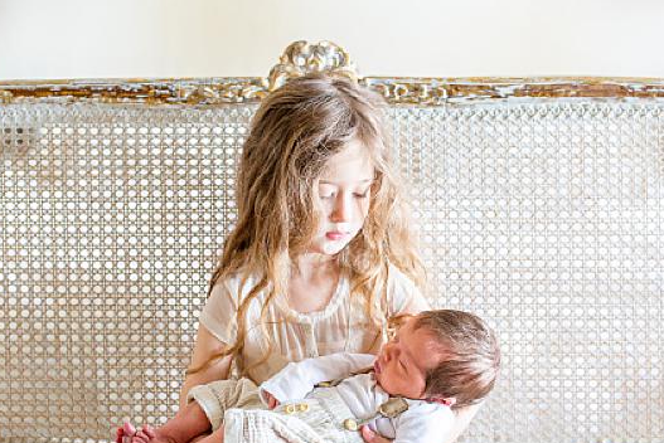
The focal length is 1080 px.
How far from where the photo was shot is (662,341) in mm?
1713

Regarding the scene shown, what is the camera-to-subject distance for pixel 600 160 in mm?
1708

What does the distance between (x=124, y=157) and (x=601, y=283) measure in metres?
0.78

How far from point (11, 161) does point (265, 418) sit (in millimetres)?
628

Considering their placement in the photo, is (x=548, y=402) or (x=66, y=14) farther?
(x=66, y=14)

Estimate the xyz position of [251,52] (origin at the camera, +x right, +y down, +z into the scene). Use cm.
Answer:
(-26, -54, 347)

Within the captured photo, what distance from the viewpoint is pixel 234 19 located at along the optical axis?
344 centimetres

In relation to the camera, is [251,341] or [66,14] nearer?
[251,341]

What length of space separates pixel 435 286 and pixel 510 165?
22 centimetres

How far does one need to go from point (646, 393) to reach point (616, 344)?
3.7 inches

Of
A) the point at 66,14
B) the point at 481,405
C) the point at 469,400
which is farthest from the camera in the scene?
the point at 66,14

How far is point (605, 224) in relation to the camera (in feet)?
5.62

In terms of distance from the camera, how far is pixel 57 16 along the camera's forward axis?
134 inches

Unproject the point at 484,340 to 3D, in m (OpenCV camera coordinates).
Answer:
(0.19, 0.15, 1.37)

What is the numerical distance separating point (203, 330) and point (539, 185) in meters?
0.58

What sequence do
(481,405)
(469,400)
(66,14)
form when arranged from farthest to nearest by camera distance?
(66,14), (481,405), (469,400)

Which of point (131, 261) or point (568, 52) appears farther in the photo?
point (568, 52)

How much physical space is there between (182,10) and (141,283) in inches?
74.4

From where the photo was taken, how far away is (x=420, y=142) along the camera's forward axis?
170 cm

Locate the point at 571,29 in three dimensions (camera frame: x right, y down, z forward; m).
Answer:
(0.76, -0.61, 3.47)

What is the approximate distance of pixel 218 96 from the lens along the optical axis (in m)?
1.69

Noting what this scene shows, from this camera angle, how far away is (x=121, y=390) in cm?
170

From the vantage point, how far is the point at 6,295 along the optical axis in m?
1.71
